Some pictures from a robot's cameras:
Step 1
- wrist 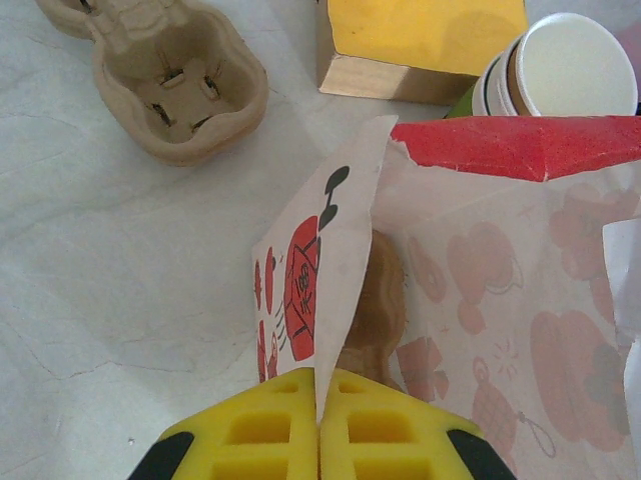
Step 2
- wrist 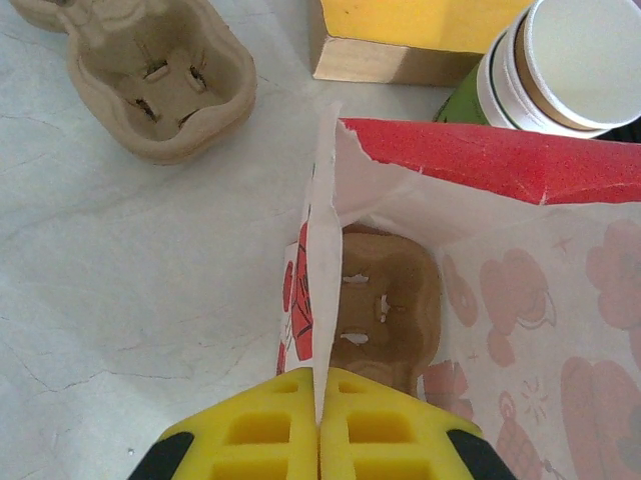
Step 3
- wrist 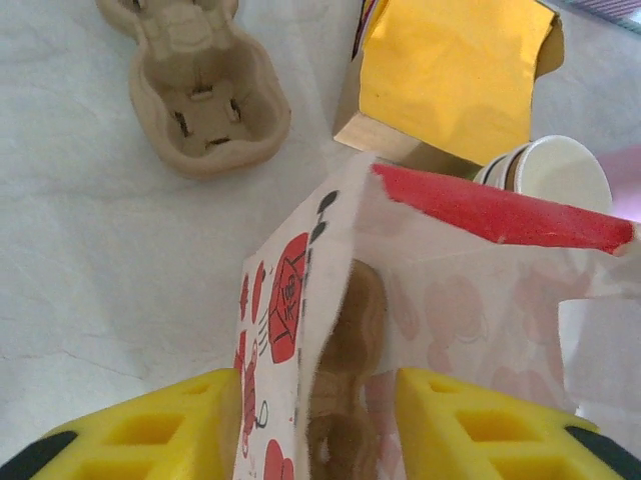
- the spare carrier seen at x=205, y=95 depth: 13 inches.
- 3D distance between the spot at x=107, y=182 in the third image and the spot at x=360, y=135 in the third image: 8 inches.
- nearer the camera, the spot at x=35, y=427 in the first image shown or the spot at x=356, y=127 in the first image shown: The spot at x=35, y=427 in the first image shown.
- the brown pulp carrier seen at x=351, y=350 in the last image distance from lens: 13 inches.
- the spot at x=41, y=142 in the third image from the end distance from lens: 12 inches.
